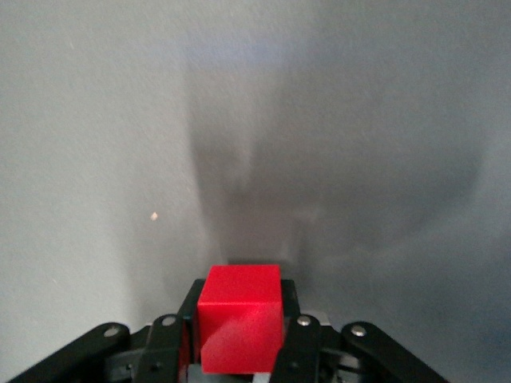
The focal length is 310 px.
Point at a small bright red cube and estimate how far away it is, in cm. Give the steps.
Location: (239, 317)
Endpoints: (197, 319), (283, 319)
Size in the image = 283 - 197 = 86 px
Actual size ≈ 3.5 cm
Depth = focal length × actual size / size in the image = 310 × 3.5 / 86 = 12.6 cm
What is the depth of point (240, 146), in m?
0.150
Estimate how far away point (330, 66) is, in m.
0.131
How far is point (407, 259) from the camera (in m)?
0.163
